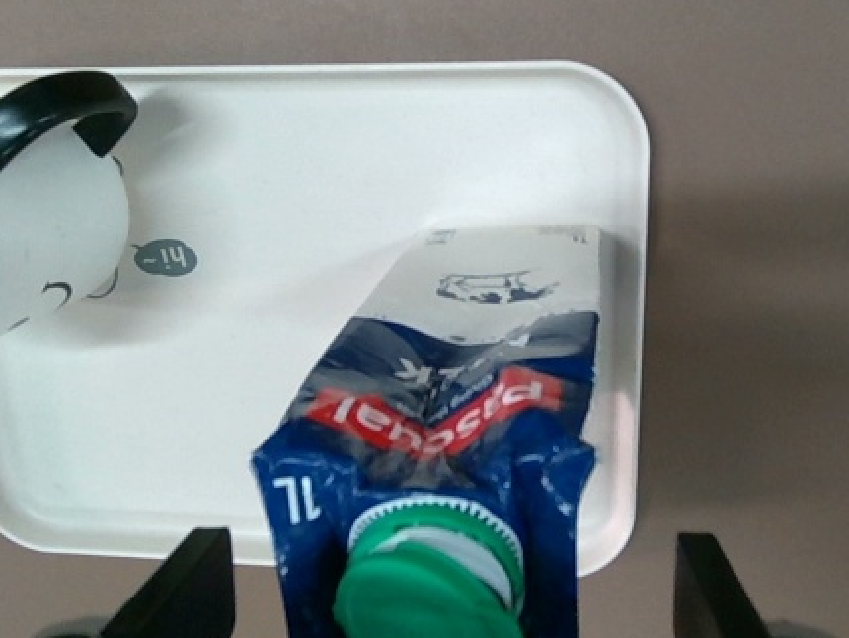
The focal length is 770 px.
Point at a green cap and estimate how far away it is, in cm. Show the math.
Pixel: (431, 593)
Edges: (334, 605), (521, 598)
Apparent span = √((521 - 334)² + (605 - 598)²) = 187 px
Physical span ≈ 3.0 cm
Depth = focal length · physical span / apparent span = 770 · 3.0 / 187 = 12.4 cm
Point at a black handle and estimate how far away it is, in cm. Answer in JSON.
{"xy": [93, 99], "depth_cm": 26.3}
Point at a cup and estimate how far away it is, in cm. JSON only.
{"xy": [0, 204], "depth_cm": 24.9}
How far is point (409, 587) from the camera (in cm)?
11.8
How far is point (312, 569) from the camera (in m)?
0.129
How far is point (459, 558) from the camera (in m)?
0.119
